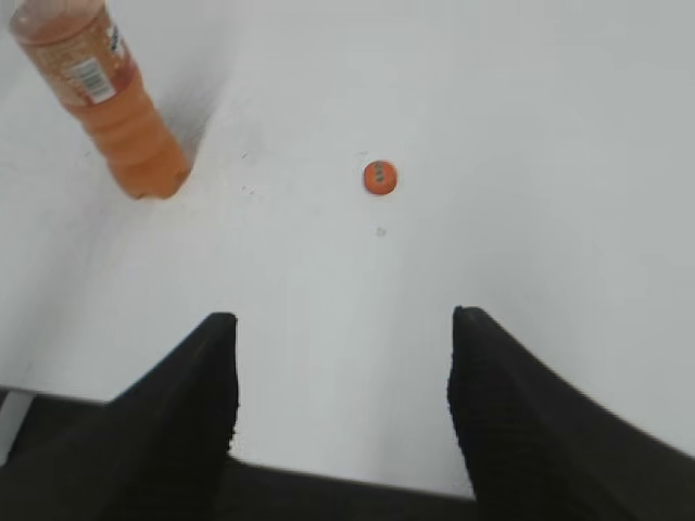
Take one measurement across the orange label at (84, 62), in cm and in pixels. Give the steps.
Actual span ≈ 5.6 cm
Edge pixels: (48, 81), (124, 43)
Span in the image = √((124 - 48)² + (81 - 43)²) = 85 px
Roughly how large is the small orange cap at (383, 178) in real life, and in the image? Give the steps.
Actual span ≈ 2.8 cm
Edge pixels: (364, 178), (396, 178)
Span in the image = 396 - 364 = 32 px
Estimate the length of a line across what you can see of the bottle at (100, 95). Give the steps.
Actual span ≈ 5.8 cm
Edge pixels: (73, 115), (138, 69)
Span in the image = √((138 - 73)² + (115 - 69)²) = 80 px
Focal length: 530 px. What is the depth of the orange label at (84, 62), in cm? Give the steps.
Distance = focal length · actual span / span in the image = 530 · 5.6 / 85 = 34.9 cm
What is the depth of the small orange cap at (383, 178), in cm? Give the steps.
Distance = focal length · actual span / span in the image = 530 · 2.8 / 32 = 46.4 cm
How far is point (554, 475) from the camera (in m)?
0.068
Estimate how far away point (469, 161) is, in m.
0.473
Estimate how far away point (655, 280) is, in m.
0.401
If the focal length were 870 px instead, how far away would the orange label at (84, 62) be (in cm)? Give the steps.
Distance = focal length · actual span / span in the image = 870 · 5.6 / 85 = 57.3 cm
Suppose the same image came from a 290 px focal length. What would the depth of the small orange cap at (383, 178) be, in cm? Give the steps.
Distance = focal length · actual span / span in the image = 290 · 2.8 / 32 = 25.4 cm
